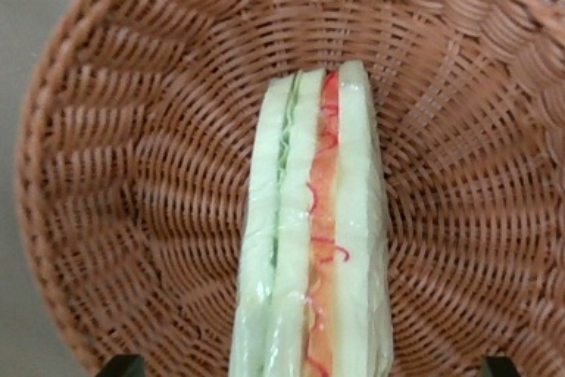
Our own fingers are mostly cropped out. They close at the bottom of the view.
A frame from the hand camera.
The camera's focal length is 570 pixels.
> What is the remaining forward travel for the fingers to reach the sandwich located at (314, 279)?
4.1 cm or so.
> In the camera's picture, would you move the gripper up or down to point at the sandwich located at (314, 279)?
Up from the camera's view.
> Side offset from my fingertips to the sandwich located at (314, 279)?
My estimate is 0.4 cm left.
